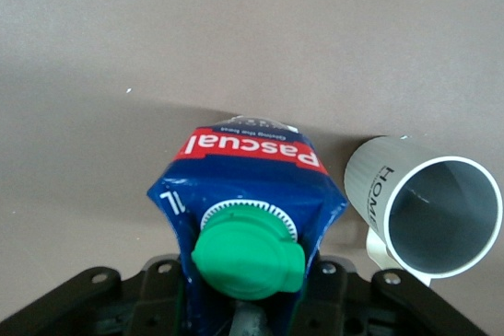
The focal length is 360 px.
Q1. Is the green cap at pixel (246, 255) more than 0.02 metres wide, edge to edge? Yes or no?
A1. yes

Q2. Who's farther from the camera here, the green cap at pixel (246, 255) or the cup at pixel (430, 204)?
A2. the cup

